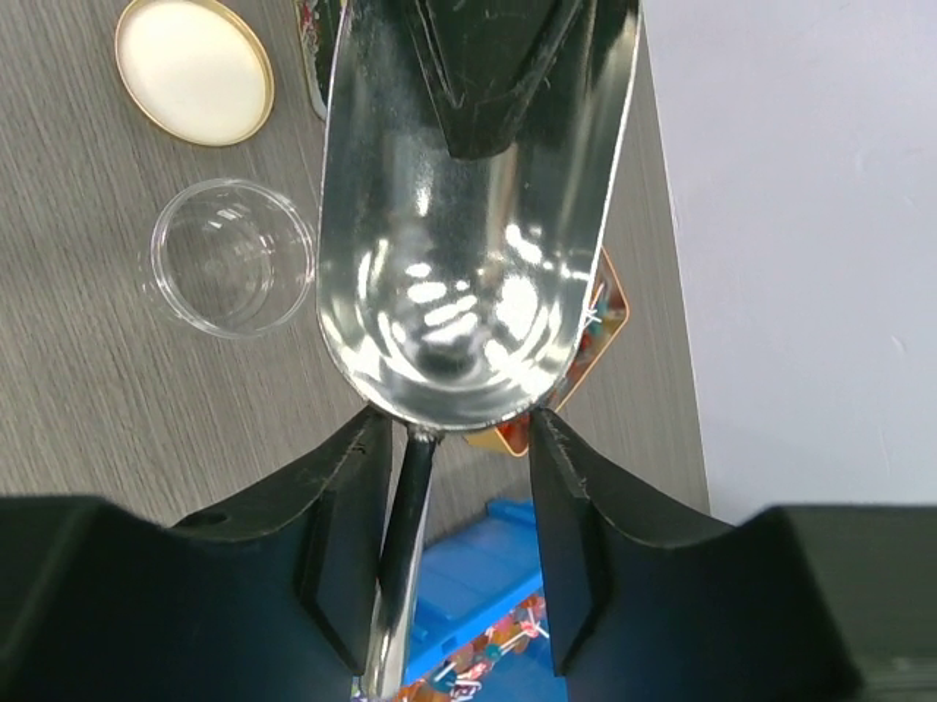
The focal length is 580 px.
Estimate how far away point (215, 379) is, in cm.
34.2
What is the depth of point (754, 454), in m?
0.67
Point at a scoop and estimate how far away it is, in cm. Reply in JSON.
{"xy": [457, 263], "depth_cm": 13.0}
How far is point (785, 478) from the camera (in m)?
0.65
